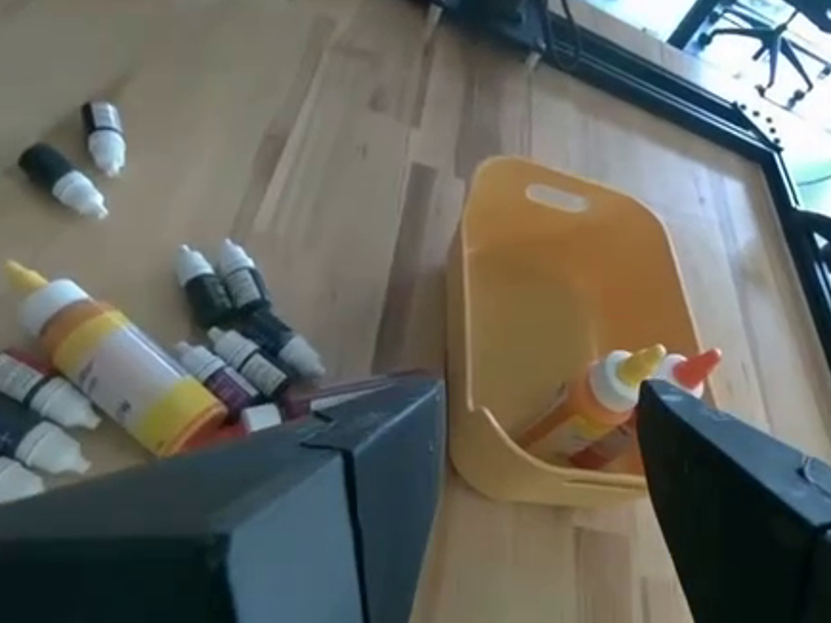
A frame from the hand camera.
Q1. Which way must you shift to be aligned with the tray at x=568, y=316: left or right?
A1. right

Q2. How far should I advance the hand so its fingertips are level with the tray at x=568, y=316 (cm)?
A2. 31.6

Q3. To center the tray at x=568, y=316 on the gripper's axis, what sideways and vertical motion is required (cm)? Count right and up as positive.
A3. [4.3, -11.4]

